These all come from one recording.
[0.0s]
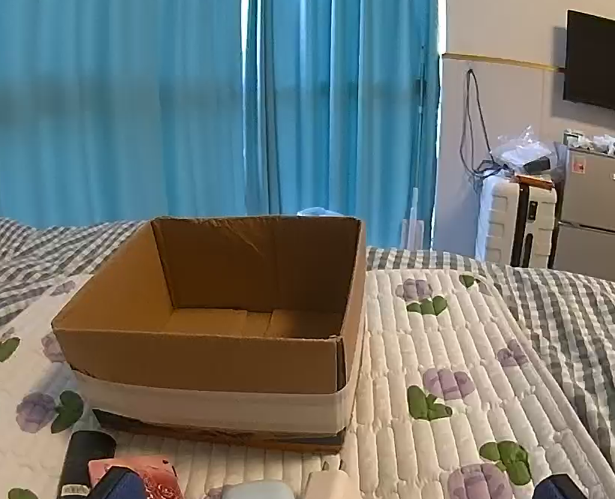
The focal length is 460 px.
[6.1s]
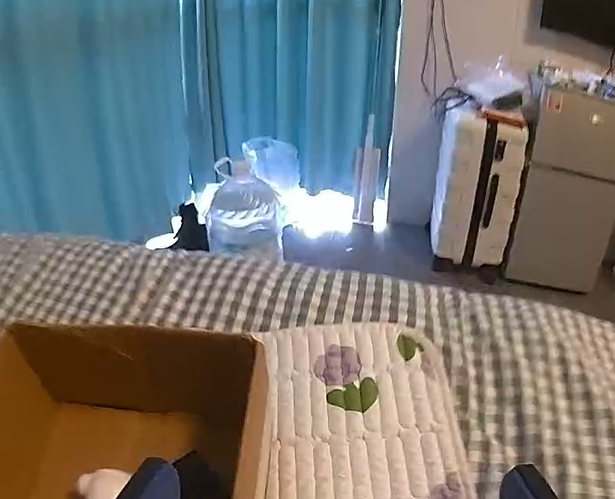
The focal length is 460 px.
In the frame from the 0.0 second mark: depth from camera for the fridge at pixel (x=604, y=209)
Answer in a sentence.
The range from the camera to the fridge at pixel (x=604, y=209) is 1.47 meters.
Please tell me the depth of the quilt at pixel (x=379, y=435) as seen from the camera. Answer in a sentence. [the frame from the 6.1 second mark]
Relative to the camera, the quilt at pixel (x=379, y=435) sits at a depth of 0.34 meters.
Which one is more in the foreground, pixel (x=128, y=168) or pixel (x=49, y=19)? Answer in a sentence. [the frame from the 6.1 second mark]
Of pixel (x=128, y=168) and pixel (x=49, y=19), the lower depth value goes to pixel (x=49, y=19).
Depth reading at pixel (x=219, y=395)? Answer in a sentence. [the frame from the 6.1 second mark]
The scene depth at pixel (x=219, y=395) is 0.34 meters.
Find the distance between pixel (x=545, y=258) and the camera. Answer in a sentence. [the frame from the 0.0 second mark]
Looking through the camera, pixel (x=545, y=258) is about 1.58 meters away.
